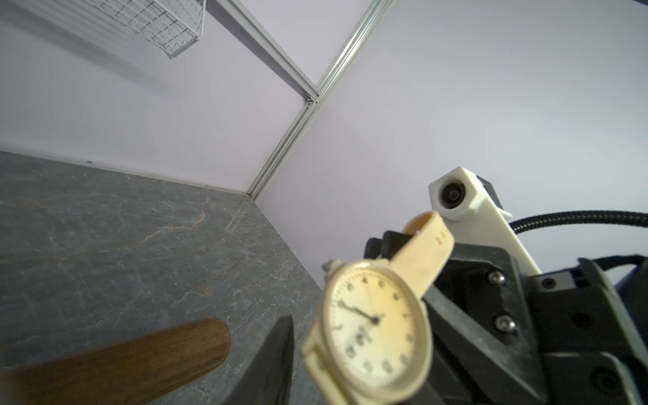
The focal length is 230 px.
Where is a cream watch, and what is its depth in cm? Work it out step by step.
Pixel: (368, 343)
Edge pixels: (321, 296), (427, 317)
Span in the image = √((427 − 321)² + (317 − 296)²) = 108 px
True span ≈ 3.1 cm
Depth = focal length × true span / span in the image = 230 × 3.1 / 108 = 6.6 cm
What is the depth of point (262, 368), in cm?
6.6
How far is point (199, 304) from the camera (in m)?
0.359
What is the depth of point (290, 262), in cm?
63.1
